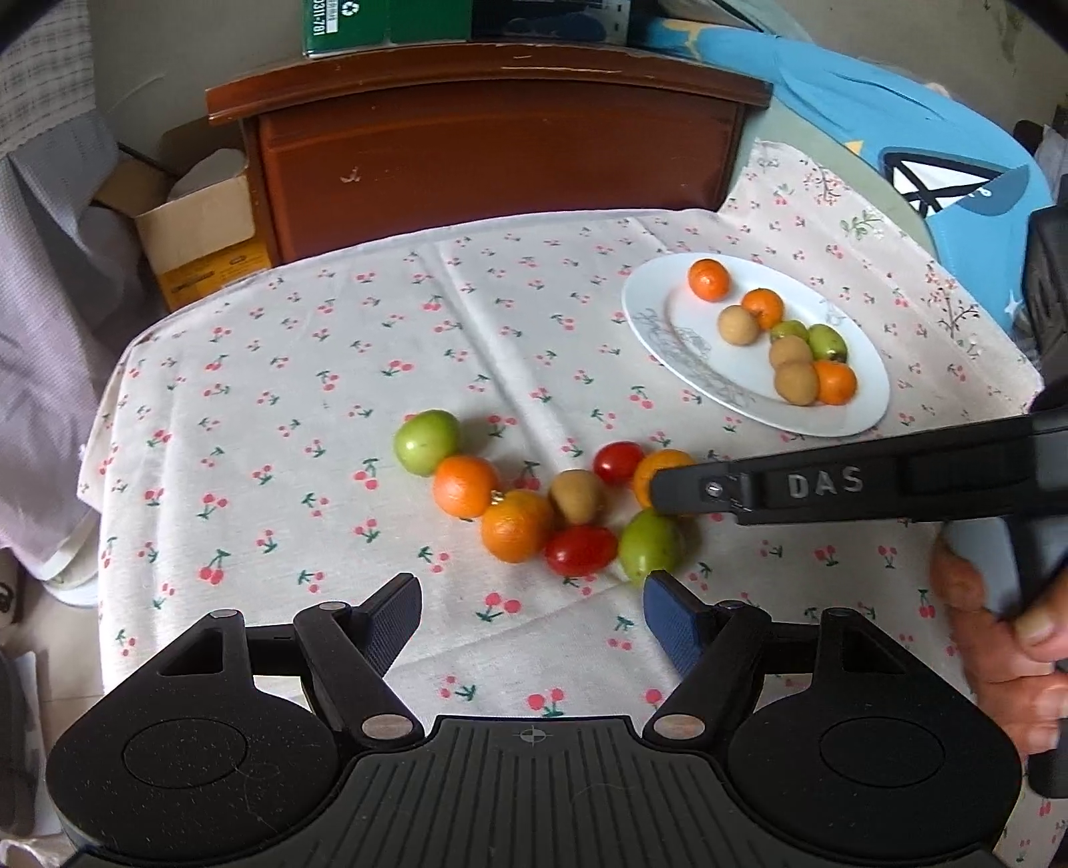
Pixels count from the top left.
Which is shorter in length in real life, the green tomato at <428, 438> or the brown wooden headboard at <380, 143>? the green tomato
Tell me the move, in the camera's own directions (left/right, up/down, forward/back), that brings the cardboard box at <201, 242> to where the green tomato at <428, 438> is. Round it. 28 centimetres right; 21 centimetres down; 16 centimetres back
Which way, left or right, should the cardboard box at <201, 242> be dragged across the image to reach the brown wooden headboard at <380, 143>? right
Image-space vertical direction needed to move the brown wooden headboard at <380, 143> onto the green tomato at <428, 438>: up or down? down
